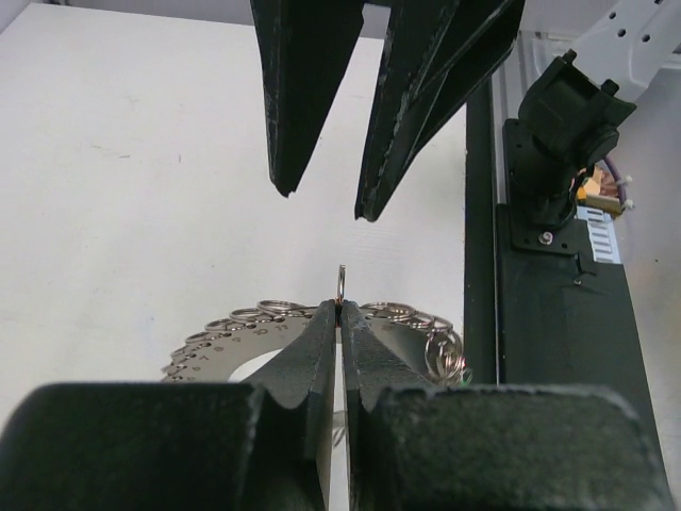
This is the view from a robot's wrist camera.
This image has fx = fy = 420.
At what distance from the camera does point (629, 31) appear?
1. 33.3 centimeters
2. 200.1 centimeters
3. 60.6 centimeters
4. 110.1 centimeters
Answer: 1
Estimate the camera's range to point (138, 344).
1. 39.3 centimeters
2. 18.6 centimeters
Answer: 1
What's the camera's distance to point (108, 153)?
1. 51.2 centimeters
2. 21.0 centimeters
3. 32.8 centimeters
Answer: 1
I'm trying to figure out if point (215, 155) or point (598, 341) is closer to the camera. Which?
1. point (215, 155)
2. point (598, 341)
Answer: 2
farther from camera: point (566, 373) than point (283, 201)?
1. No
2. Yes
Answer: 1
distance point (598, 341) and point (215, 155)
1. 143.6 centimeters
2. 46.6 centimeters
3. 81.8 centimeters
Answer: 2
